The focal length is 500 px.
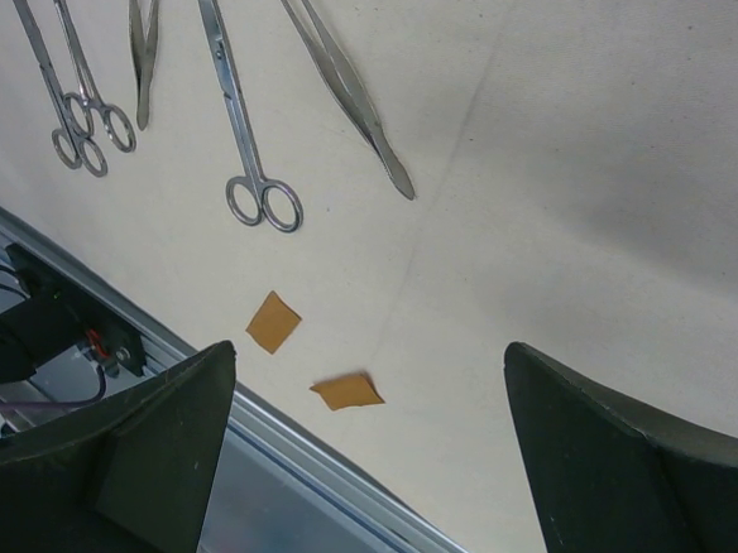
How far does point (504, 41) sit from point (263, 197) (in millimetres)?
148

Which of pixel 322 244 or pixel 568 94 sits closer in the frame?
pixel 568 94

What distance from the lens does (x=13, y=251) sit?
0.52 meters

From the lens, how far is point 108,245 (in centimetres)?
40.2

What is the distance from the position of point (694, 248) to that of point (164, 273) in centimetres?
33.4

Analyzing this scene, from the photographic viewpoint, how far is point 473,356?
23.6cm

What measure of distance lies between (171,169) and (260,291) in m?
0.09

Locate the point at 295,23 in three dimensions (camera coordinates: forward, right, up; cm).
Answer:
(19.6, -2.9, 9.9)

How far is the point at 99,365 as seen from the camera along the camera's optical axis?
56.7 cm

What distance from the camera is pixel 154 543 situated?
0.09 meters

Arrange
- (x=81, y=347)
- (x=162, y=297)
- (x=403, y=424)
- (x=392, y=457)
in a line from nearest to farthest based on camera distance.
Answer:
(x=403, y=424) → (x=392, y=457) → (x=162, y=297) → (x=81, y=347)

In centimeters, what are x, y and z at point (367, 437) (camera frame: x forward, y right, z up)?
(32.9, -0.1, -10.8)

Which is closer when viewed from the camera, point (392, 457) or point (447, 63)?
point (447, 63)

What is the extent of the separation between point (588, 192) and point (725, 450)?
0.378 feet

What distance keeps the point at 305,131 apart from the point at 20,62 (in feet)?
0.79

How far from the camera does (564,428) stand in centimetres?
10.2

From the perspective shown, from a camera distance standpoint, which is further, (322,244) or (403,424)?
(403,424)

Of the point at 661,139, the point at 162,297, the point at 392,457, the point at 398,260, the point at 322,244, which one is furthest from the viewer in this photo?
the point at 162,297

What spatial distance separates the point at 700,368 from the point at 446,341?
10.5 centimetres

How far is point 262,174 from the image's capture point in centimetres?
25.6

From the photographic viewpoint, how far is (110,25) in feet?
0.86

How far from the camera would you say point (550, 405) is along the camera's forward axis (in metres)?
0.11

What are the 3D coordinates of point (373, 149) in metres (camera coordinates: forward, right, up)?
(0.208, 0.002, 0.053)
